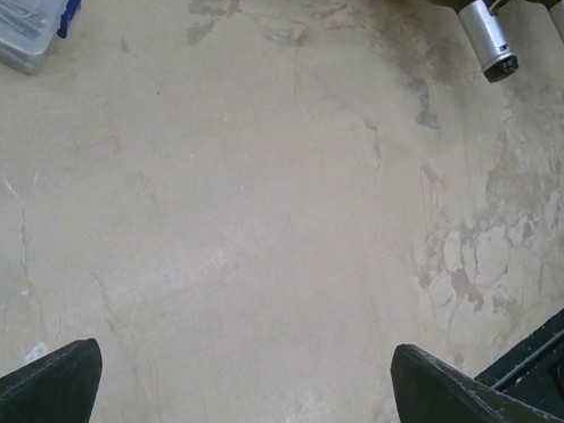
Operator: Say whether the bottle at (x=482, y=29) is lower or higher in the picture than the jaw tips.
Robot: higher
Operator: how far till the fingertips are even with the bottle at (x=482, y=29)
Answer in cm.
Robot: 36 cm
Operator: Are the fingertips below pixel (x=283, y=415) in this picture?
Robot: no
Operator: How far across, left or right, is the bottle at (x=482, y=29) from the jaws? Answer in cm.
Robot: right by 19 cm
